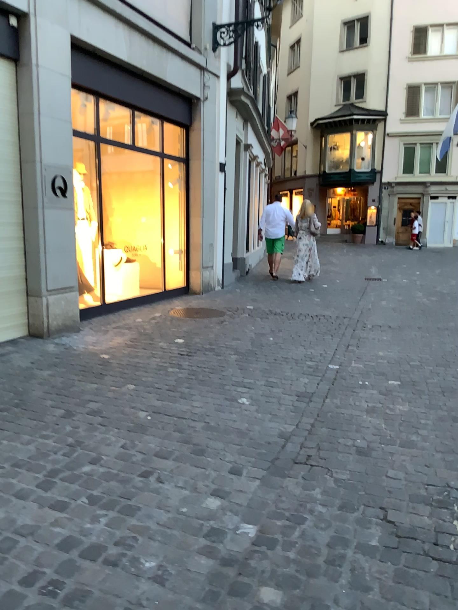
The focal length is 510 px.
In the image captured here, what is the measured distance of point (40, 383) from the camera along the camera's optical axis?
390cm

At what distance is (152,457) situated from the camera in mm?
2814

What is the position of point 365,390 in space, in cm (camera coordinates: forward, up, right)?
(393, -72, 106)

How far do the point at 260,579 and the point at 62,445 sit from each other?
1.49 meters

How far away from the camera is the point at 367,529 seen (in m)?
2.18

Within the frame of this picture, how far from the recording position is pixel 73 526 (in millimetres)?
2174

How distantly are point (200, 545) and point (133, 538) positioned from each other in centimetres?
28

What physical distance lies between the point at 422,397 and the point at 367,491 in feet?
4.90

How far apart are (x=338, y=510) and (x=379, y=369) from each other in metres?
2.31

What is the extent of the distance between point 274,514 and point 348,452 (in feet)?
2.52

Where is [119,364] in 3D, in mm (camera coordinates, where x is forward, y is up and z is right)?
(4449, -583, -955)

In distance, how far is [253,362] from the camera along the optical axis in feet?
15.3

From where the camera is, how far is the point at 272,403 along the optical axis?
146 inches

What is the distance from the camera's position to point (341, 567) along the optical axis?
1951mm

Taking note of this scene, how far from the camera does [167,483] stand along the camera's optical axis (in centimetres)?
255

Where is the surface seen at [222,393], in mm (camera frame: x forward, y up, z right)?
(3881, -728, -47)

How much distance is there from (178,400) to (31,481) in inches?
53.0

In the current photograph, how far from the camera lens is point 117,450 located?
288 cm
